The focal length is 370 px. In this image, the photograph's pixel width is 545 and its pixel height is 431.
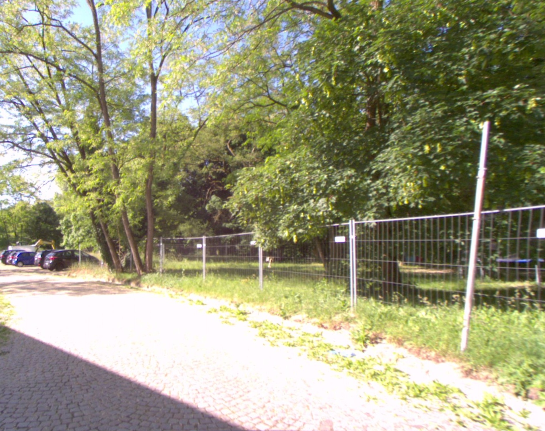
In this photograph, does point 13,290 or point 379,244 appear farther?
point 13,290

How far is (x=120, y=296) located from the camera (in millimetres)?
12150

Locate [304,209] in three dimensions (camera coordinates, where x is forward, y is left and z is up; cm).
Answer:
(841, -60, 12)

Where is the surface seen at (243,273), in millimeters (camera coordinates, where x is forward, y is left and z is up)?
(20623, 1754, -3274)

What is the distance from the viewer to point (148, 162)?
1438cm

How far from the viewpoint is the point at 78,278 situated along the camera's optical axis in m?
19.9

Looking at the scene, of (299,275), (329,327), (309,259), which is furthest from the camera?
(309,259)

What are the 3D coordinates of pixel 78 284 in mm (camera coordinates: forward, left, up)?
(15979, 9399, -3304)

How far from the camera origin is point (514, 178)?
6.41 m

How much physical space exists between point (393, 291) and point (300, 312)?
11.2 feet

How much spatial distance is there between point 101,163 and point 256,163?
2751 cm

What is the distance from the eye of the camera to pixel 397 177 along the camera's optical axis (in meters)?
6.31

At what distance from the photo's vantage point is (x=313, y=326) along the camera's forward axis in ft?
23.9

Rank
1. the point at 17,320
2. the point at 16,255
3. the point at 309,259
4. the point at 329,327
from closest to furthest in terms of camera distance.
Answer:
the point at 329,327
the point at 17,320
the point at 16,255
the point at 309,259

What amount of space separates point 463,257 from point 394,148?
8.74 feet

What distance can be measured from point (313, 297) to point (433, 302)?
2785mm

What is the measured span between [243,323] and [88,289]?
918cm

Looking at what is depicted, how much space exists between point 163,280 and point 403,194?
11.2 m

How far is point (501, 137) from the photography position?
21.6 feet

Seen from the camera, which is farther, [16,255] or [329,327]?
[16,255]

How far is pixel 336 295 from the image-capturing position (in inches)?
437

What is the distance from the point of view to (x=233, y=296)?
10609 millimetres
